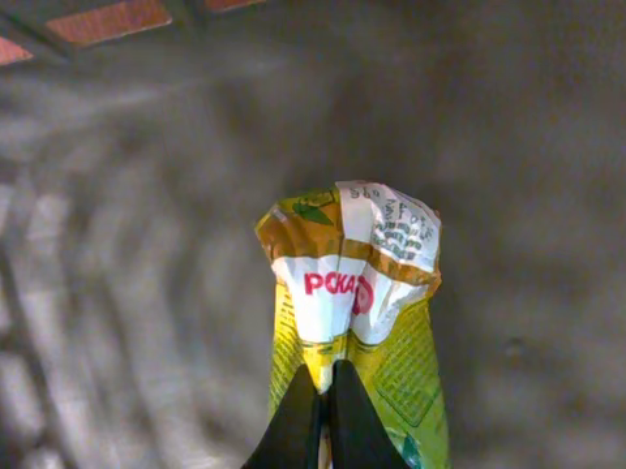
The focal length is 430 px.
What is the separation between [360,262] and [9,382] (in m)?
0.128

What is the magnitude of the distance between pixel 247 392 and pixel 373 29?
0.398ft

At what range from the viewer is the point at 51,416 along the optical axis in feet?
0.472

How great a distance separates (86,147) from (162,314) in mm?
56

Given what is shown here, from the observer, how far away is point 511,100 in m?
0.128

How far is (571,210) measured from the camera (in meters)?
0.133

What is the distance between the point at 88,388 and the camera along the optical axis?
143mm

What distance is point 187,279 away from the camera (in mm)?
137

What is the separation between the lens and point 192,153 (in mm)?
130

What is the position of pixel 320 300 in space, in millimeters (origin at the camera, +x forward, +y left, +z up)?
(84, -1, -13)

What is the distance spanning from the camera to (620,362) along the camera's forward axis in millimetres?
141

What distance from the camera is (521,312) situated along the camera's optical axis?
0.455ft

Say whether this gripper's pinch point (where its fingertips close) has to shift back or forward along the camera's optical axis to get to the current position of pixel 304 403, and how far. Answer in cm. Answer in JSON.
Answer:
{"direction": "back", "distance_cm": 2.1}

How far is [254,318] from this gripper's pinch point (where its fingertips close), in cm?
5.0

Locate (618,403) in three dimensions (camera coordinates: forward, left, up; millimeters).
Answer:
(143, -107, -59)

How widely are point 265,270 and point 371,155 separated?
0.049 meters

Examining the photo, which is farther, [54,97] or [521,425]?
[521,425]

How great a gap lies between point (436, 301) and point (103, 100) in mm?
119

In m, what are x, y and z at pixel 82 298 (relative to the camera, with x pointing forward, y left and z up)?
(0.137, 0.073, -0.021)

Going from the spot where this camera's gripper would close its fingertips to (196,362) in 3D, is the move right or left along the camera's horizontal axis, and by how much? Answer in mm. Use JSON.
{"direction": "left", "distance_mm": 42}

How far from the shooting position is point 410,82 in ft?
0.415

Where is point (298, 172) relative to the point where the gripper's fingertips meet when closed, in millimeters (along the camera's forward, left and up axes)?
(36, 8, 53)

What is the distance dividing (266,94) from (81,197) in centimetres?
6.5

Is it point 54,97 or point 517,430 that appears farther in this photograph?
point 517,430
